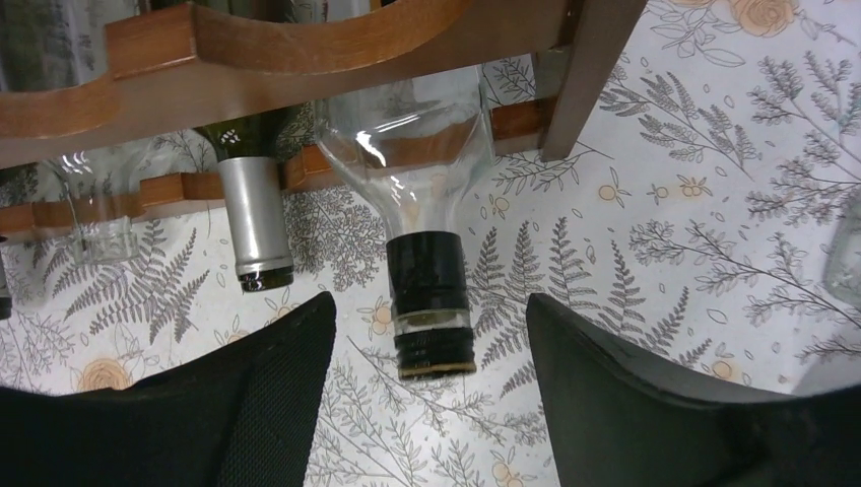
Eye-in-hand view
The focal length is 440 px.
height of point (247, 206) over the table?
roughly 42 millimetres

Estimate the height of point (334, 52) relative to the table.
roughly 131 millimetres

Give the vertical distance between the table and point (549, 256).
roughly 0 millimetres

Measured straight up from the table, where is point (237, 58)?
roughly 143 millimetres

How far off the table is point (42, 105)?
roughly 132 millimetres

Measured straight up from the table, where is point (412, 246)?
roughly 88 millimetres

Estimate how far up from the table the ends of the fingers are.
roughly 96 millimetres

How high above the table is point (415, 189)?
roughly 80 millimetres

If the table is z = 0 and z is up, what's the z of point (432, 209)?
roughly 79 millimetres

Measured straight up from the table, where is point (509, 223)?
roughly 0 millimetres

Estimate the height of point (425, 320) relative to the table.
roughly 94 millimetres

